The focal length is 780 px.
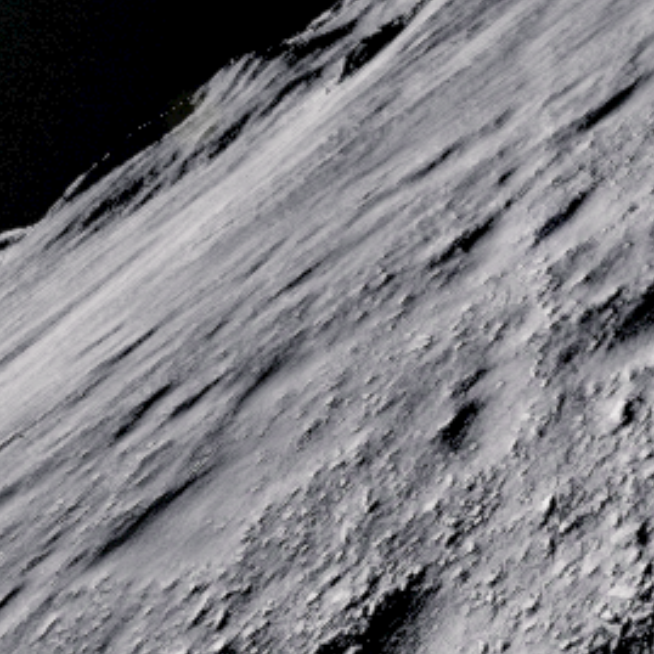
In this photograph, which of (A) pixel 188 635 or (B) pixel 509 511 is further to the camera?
(A) pixel 188 635

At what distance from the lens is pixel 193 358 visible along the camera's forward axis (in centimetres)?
949

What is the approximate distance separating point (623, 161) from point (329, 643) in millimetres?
4370

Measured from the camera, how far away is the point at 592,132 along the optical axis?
7.35 meters

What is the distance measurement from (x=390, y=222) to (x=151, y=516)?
453cm

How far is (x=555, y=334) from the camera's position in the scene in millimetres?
4730

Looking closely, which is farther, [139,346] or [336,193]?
[336,193]

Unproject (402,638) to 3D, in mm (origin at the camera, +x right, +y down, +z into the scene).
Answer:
(319, 1236, 3569)

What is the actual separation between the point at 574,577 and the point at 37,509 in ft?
20.8

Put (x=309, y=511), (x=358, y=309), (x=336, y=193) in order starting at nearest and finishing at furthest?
(x=309, y=511)
(x=358, y=309)
(x=336, y=193)

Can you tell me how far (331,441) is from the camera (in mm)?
5463

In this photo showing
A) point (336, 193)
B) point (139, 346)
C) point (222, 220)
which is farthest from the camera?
point (222, 220)

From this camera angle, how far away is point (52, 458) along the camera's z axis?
9571 millimetres

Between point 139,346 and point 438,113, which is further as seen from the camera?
point 438,113

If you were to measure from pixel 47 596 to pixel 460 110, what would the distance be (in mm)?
9516

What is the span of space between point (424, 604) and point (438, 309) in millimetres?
2913

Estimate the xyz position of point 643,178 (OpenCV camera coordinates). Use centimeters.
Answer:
(239, -114, 571)

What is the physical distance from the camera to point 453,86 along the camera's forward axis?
50.3 feet

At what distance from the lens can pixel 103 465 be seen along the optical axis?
320 inches

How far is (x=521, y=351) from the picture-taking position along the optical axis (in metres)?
4.84

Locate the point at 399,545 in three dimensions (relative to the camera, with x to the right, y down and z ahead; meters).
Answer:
(0.36, 1.01, 4.08)

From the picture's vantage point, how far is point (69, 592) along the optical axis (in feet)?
19.9

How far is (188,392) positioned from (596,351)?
5.10 m
